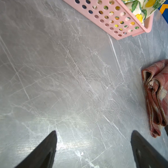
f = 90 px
**Question:** Is the lemon-print skirt at 139,8 leftward or rightward of the gripper?
**Answer:** right

**Question:** Is the pink basket at 110,21 leftward or rightward of the gripper?
**Answer:** right

**Question:** Is the plaid skirt at 165,93 leftward or rightward of the gripper?
**Answer:** right

**Question:** How far is it, along the gripper's heading, from the fingertips to the pink basket at 110,21?
**Answer:** ~17.3 centimeters

**Question:** would 40 centimeters of forward travel leave the gripper short of the plaid skirt at 165,93
Reply YES or NO.
**Answer:** NO

**Question:** What's the vertical misalignment between the gripper heading and the pink basket at 110,21, seen in the wrist cam?
**Answer:** 10.5 centimeters up

**Question:** Camera-to-lemon-print skirt at 139,8 range?
**Answer:** ~17.0 centimeters

